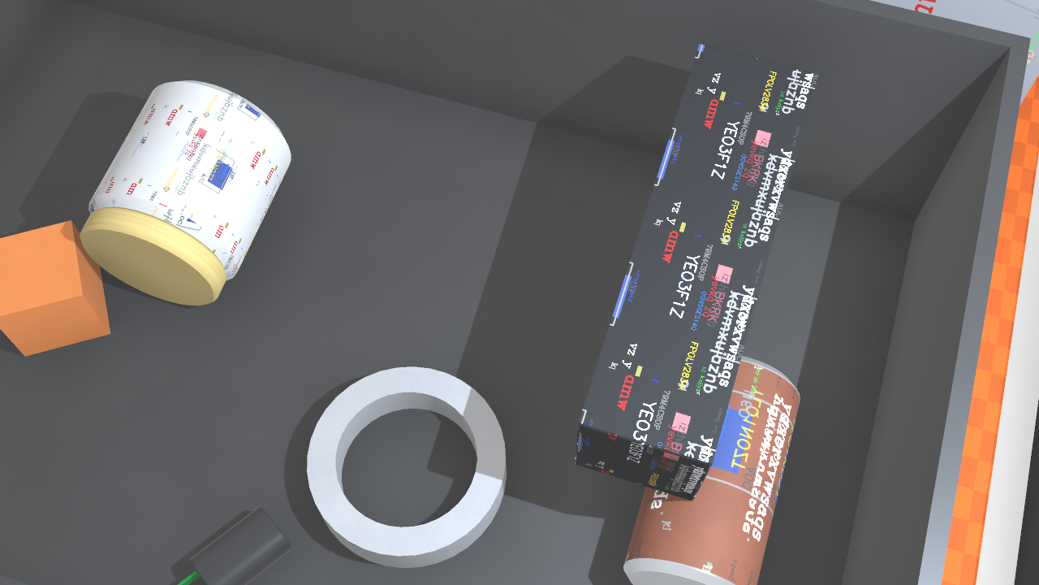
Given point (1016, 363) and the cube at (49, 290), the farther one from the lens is point (1016, 363).
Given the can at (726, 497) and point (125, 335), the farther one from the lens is point (125, 335).
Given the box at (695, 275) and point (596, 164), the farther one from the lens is point (596, 164).
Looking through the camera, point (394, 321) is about 0.713 metres away.
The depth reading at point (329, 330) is 0.711 metres.
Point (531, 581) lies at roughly 0.642 metres from the camera.
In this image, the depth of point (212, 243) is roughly 0.664 metres.
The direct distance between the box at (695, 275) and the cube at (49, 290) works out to 0.357 metres.
